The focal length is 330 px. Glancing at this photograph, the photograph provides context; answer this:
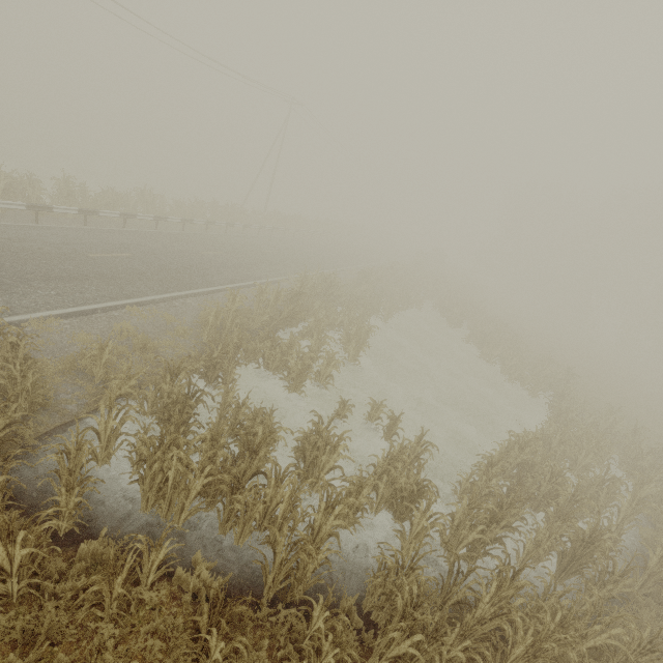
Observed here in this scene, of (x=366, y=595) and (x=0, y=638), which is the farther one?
(x=366, y=595)

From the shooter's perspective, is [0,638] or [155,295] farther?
[155,295]

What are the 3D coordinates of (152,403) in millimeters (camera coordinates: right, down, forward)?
(-4226, 1703, 7840)

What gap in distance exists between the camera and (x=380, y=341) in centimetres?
1934

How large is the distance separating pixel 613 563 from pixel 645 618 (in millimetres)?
1908

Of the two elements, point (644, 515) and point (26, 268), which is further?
point (644, 515)

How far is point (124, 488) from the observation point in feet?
21.0

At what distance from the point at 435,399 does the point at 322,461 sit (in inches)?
369

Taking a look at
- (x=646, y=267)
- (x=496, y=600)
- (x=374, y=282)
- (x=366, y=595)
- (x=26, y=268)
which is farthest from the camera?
(x=646, y=267)

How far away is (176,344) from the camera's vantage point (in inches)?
417

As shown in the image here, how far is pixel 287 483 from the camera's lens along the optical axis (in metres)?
6.05

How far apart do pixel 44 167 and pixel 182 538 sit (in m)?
34.1

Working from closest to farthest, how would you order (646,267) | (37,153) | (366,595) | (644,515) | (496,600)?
(496,600)
(366,595)
(644,515)
(37,153)
(646,267)

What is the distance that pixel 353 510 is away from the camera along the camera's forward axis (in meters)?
6.97

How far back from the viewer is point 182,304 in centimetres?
1305

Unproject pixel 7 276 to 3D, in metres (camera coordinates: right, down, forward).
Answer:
(-9.88, -1.69, 10.12)
